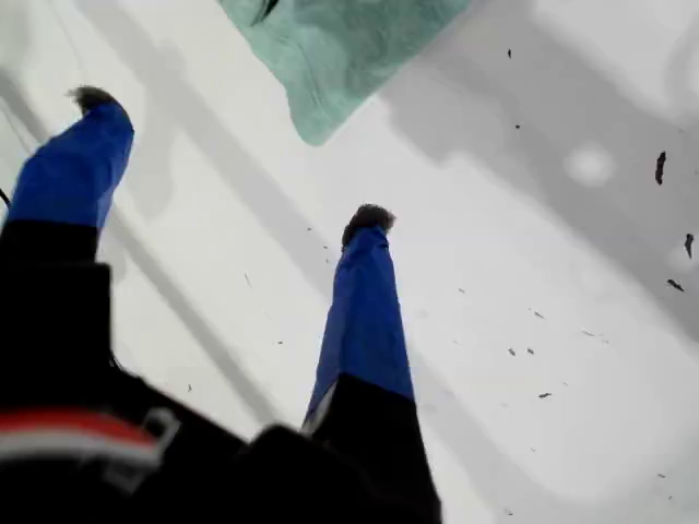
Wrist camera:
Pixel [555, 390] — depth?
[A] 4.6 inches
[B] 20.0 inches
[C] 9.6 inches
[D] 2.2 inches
C
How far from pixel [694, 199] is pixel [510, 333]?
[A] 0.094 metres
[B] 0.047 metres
A
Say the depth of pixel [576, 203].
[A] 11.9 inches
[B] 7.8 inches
B
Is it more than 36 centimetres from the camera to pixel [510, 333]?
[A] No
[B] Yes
A
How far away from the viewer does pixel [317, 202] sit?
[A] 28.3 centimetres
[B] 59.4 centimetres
A
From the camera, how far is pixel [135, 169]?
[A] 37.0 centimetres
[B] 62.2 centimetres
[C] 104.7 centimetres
A
